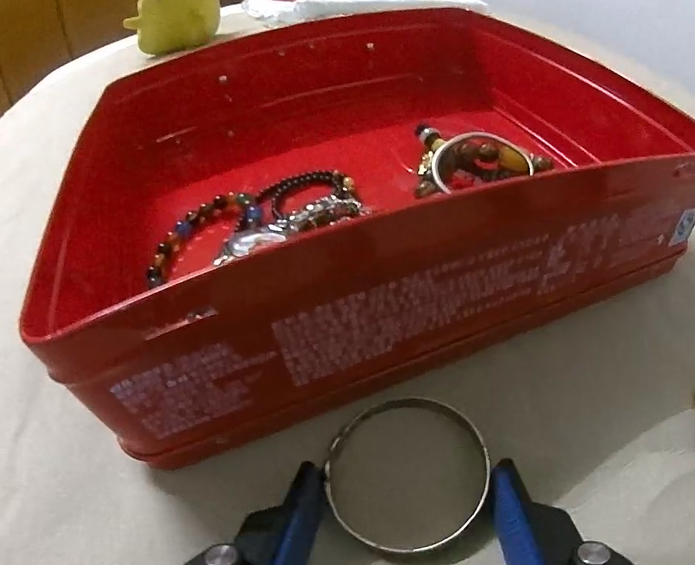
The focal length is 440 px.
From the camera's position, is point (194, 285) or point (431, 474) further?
point (431, 474)

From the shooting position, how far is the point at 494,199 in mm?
100

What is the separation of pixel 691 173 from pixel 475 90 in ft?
0.660

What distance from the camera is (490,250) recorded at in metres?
0.112

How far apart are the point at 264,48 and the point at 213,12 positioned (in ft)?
1.331

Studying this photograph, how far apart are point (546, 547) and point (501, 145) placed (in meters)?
0.187

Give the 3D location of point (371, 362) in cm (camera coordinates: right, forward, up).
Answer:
(0.7, 12.5, -2.3)

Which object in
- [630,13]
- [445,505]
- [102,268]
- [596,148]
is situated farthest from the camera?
[630,13]

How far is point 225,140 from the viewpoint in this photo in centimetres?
27.7

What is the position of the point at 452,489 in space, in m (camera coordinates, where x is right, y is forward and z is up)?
(0.029, 0.112, -0.058)

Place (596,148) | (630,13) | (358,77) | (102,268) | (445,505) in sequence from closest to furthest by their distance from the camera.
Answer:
(445,505), (102,268), (596,148), (358,77), (630,13)

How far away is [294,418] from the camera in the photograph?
130 mm

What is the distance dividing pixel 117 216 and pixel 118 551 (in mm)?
149

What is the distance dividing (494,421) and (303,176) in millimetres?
161

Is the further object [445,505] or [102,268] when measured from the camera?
[102,268]

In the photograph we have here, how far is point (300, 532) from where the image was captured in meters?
0.088

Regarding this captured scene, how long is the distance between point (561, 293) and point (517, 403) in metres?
0.042

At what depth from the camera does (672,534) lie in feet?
0.286

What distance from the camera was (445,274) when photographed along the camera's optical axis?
0.112 metres

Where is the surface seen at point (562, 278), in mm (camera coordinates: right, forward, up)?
(71, 133, 3)

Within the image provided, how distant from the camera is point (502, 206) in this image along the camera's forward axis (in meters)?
0.102

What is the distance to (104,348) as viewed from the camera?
0.282 feet

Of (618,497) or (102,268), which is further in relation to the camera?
(102,268)
